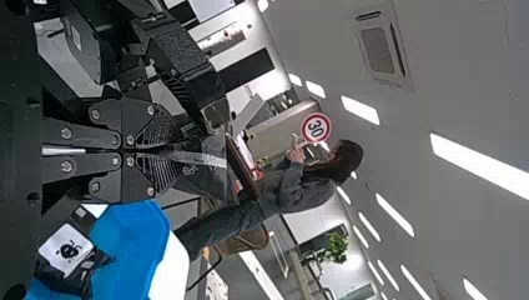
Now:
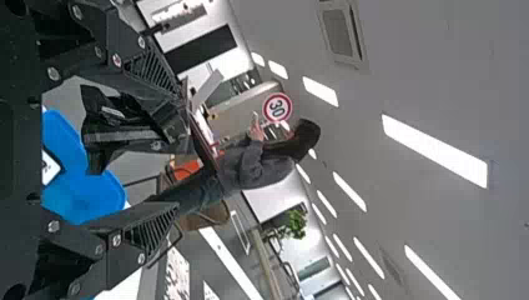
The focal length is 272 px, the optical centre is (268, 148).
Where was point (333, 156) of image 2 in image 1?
[376, 177]
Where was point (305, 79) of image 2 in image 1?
[344, 98]
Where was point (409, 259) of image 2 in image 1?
[470, 295]
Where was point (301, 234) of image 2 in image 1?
[342, 258]
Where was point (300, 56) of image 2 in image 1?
[338, 76]
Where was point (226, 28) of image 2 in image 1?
[264, 51]
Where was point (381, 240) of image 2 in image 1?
[433, 270]
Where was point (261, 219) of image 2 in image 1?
[299, 240]
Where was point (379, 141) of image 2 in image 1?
[428, 162]
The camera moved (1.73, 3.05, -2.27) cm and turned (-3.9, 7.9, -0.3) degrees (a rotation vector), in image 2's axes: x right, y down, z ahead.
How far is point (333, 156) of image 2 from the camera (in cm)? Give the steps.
Same point in image 1: (376, 177)
Lens distortion: small
Without the rotation = (376, 177) rotated by (3.9, -7.9, 0.3) degrees = (334, 158)
Disparity in y = 158 - 156 = 2 px, too small to triangulate
Depth ~ 542.1 cm
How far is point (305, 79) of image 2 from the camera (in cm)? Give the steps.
Same point in image 1: (344, 98)
Lens distortion: small
Without the rotation = (344, 98) rotated by (3.9, -7.9, 0.3) degrees = (306, 81)
Disparity in y = 81 - 79 = 2 px, too small to triangulate
Depth ~ 499.5 cm
